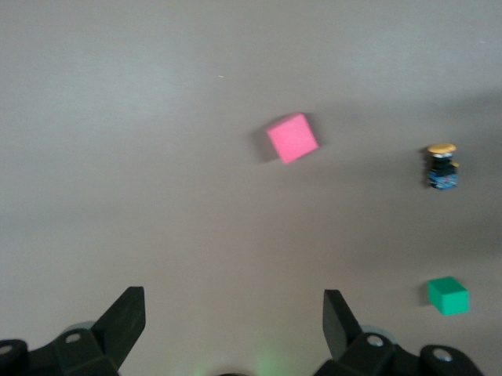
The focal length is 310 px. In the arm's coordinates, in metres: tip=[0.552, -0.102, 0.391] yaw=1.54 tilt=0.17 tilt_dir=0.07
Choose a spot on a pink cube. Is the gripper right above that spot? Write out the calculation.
Pink cube: at (292, 136)
Where the gripper would land: (243, 170)
Error right in the image ≈ 0.077 m
Error up in the image ≈ 0.063 m
Image right, in the arm's axes = (cos(yaw), sin(yaw)) = (cos(1.54), sin(1.54)) = (0.031, 1.000)
Image up, in the arm's axes = (-sin(yaw), cos(yaw)) = (-1.000, 0.031)
Move = error right × image right + error up × image up = 0.077 × (0.031, 1.000) + 0.063 × (-1.000, 0.031) = (-0.061, 0.079) m
Target = tip + move = (0.552, -0.102) + (-0.061, 0.079) = (0.491, -0.023) m
Distance to move = √((-0.061)² + 0.079²) = 0.100 m
Lined up (within 0.02 m)? 0.100 ≥ 0.02, so no
